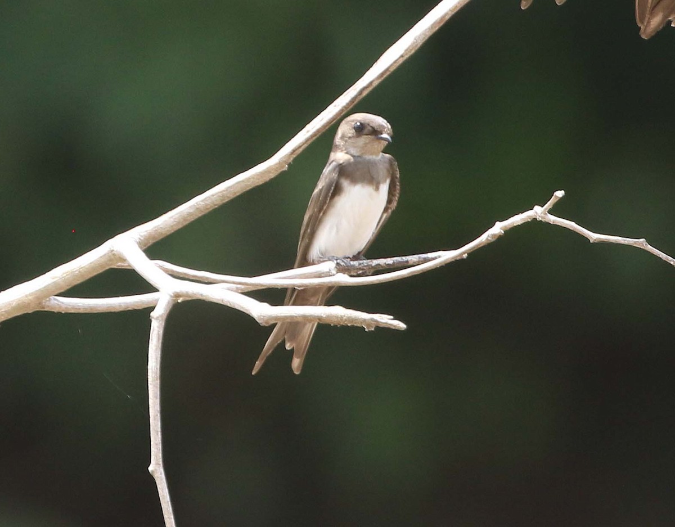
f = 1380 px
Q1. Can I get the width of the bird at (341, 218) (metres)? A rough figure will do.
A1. 0.03 m

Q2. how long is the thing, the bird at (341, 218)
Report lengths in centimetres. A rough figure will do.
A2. 12 cm

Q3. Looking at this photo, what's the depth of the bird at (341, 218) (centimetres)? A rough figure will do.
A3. 60 cm

